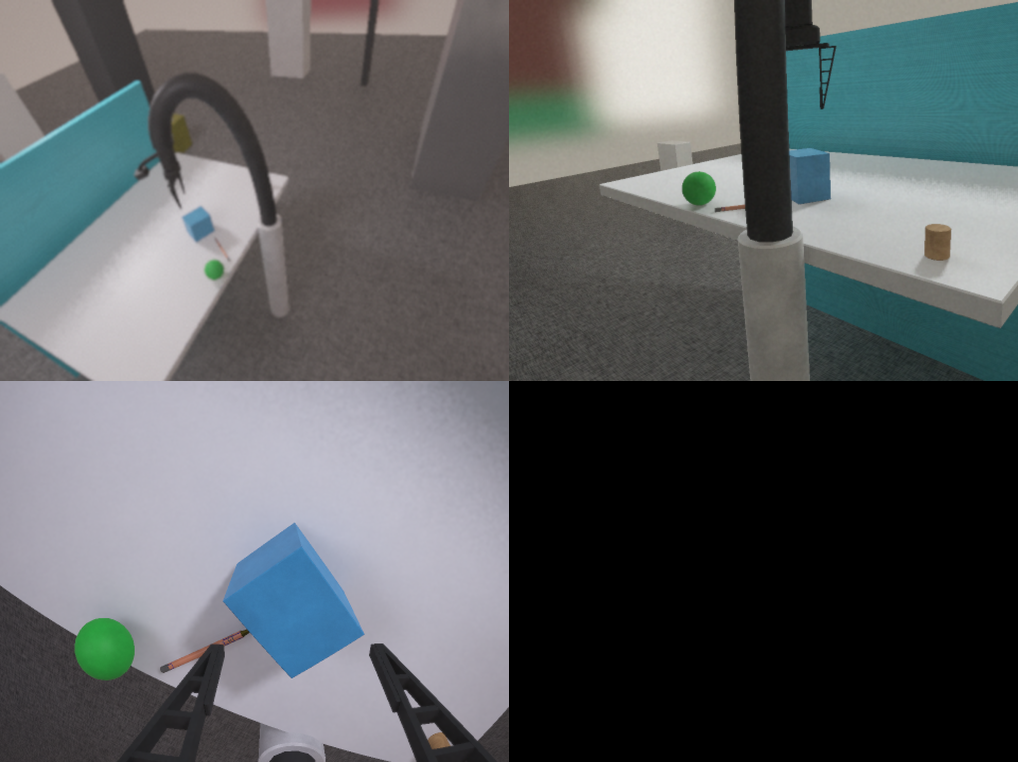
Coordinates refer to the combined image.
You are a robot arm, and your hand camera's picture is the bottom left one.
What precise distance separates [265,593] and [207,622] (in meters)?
0.132

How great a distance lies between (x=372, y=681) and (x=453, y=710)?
149 millimetres

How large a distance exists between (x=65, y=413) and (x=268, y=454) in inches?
8.58

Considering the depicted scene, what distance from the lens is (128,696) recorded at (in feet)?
3.953

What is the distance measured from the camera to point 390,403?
0.832 ft

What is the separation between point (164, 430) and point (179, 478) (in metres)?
0.048

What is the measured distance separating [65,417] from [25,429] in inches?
2.30

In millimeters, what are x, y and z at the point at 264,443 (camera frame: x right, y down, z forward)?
(8, -113, 276)

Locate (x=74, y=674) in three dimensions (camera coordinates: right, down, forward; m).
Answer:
(-0.762, 0.429, 1.195)

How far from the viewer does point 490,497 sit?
0.272m

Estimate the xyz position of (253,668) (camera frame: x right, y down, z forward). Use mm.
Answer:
(-1, 107, 353)

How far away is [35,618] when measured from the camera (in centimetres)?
112.1

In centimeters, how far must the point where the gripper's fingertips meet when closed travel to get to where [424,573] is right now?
22.2

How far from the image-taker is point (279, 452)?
0.278 meters

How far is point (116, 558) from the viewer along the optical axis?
12.64 inches

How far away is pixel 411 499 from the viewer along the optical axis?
282 mm

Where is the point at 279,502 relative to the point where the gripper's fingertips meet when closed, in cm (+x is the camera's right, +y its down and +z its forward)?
(0.2, -10.0, 14.4)

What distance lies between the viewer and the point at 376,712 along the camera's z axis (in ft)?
1.204

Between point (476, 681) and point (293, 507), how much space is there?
0.331m

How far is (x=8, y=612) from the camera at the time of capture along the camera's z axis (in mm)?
1127
